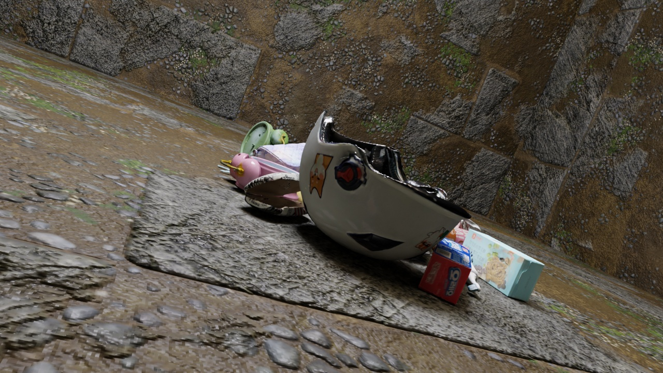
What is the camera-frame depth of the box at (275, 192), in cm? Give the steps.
Edge pixels: (244, 197), (301, 197)
Physical size parallel to the image plane ≈ 9.0 cm
Size in the image = 301 − 244 = 57 px
Focal length ≈ 480 px
Distance = focal length × physical size / size in the image = 480 × 9.0 / 57 = 75.8 cm
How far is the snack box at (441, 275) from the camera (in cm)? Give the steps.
Edge pixels: (460, 244), (436, 296)
Physical size parallel to the image plane ≈ 8.7 cm
Size in the image = √((460 − 436)² + (296 − 244)²) = 57 px
Distance = focal length × physical size / size in the image = 480 × 8.7 / 57 = 73.3 cm
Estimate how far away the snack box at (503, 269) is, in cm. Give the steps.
Edge pixels: (462, 243), (536, 282)
Physical size parallel to the image plane ≈ 15.8 cm
Size in the image = √((536 − 462)² + (282 − 243)²) = 84 px
Distance = focal length × physical size / size in the image = 480 × 15.8 / 84 = 90.3 cm
